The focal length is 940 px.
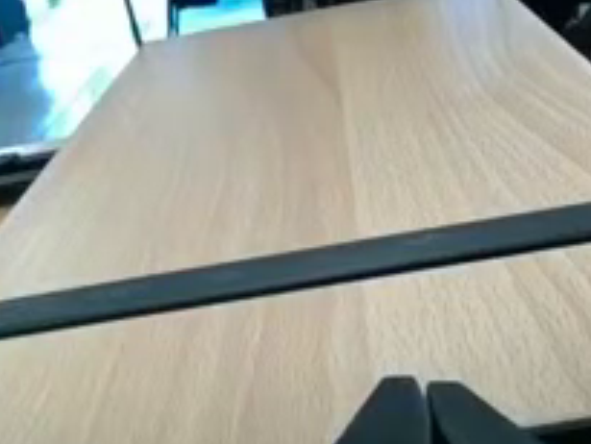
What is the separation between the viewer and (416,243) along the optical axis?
0.139 meters

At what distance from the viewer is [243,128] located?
0.337 meters

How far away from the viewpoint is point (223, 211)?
26.9 centimetres

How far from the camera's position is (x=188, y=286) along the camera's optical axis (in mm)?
141

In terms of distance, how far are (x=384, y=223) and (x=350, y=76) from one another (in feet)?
0.460

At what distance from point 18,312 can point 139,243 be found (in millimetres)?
116

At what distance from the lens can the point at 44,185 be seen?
320 mm

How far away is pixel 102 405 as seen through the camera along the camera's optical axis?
0.602ft

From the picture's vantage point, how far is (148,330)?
0.686 ft

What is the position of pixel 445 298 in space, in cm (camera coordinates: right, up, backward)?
(3.2, -1.6, -19.7)

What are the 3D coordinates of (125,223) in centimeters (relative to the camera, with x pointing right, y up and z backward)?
(-4.9, -0.1, -27.6)

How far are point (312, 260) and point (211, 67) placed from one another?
298 millimetres

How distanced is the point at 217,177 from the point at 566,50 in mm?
145

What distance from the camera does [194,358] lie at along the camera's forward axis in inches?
7.62

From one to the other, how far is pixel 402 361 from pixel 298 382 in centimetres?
2.0

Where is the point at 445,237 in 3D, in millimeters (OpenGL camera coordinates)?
(22, -2, -138)

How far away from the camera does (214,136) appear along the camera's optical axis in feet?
1.093
